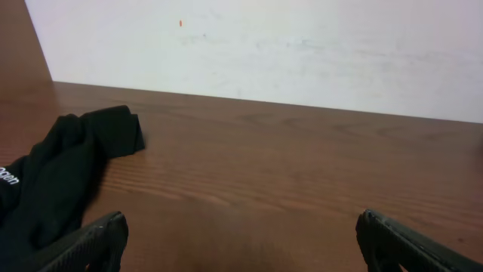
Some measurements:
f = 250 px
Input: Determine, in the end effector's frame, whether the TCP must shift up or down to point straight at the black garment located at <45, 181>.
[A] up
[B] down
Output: [B] down
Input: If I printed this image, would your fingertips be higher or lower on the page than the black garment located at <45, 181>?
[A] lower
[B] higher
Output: [A] lower
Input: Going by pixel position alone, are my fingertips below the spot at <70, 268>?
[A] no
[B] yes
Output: [A] no
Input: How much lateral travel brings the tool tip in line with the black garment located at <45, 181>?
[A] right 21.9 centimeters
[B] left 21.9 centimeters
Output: [B] left 21.9 centimeters
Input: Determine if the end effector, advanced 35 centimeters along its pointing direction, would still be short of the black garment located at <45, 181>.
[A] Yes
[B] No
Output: [B] No
